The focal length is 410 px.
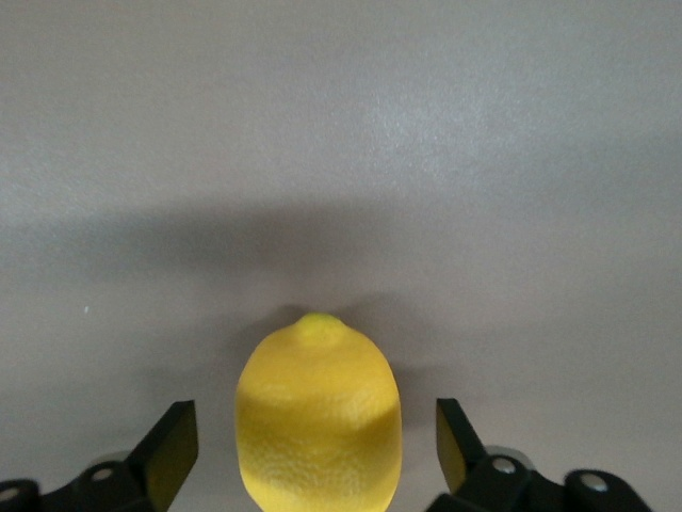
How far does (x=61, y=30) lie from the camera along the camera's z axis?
0.544 ft

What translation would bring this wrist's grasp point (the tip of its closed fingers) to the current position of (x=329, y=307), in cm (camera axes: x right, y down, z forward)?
(0.5, -3.7, 2.3)

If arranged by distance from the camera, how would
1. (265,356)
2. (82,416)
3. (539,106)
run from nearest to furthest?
1. (265,356)
2. (539,106)
3. (82,416)

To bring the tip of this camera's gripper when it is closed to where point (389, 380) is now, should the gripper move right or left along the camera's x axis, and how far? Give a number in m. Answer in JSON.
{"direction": "right", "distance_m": 0.028}

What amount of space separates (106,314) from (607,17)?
24.9 cm

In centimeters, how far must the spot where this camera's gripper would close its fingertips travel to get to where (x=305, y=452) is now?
3.4

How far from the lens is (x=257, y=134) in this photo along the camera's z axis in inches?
6.83

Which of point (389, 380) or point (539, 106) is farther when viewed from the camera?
point (539, 106)

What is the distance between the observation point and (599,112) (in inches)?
6.75

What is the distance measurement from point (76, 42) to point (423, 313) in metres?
0.185

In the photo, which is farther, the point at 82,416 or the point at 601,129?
the point at 82,416

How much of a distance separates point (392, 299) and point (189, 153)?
0.109 meters

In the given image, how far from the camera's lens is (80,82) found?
0.170m

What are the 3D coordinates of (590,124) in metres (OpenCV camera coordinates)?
(0.104, -0.056, 0.172)

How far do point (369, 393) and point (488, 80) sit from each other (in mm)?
133

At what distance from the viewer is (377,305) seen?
0.613 ft

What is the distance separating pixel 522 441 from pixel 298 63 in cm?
20.2

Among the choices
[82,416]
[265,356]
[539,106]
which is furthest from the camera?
[82,416]

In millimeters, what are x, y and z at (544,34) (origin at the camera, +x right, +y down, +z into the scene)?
(81, -91, 166)

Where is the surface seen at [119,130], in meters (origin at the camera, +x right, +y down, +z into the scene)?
(-0.095, -0.054, 0.173)

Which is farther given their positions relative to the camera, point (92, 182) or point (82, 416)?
point (82, 416)

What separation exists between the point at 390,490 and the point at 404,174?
122 millimetres

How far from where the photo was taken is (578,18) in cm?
16.5

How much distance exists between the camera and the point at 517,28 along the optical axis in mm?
166

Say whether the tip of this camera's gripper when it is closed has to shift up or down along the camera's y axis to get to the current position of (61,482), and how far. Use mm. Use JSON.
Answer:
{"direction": "down", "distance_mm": 52}

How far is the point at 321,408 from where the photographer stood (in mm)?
133

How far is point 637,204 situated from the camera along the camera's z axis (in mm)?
179
